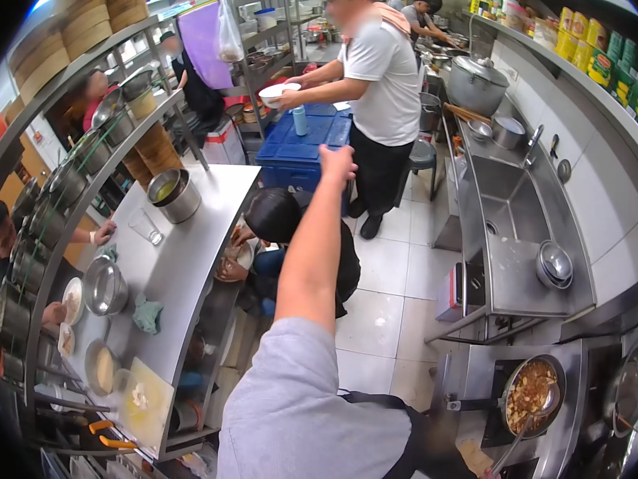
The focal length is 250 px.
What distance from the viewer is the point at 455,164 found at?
4.331 ft

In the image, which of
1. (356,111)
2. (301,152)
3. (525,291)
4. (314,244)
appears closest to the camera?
(314,244)

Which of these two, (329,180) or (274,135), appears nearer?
(329,180)

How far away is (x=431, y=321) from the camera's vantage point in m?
1.415

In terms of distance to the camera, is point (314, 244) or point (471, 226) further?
point (471, 226)

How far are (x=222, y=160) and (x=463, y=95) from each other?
1.712m

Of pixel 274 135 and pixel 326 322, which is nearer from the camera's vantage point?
pixel 326 322

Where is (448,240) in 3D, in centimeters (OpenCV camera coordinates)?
(81.6, 0.9, 139.6)

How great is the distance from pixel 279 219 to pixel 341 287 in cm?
49.9

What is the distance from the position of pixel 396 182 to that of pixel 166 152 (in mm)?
1161

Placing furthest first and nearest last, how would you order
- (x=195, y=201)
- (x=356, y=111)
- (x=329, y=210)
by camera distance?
(x=356, y=111) > (x=195, y=201) > (x=329, y=210)

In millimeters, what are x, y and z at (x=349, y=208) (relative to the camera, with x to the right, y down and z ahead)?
(231, -237, 1853)

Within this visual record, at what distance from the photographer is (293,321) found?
0.911ft

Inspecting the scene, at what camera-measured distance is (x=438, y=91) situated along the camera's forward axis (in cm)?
170.4

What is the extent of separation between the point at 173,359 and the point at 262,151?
1328mm

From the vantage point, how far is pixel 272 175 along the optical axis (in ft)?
5.457

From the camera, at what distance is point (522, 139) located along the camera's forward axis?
89.7cm

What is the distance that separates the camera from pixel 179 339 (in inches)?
25.17

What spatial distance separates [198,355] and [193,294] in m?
0.316

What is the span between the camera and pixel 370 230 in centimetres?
172.7

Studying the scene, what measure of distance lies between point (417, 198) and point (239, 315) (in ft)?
5.549

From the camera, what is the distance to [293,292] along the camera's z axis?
13.03 inches

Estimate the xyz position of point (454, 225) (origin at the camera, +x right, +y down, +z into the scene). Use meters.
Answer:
(0.788, -0.081, 1.283)
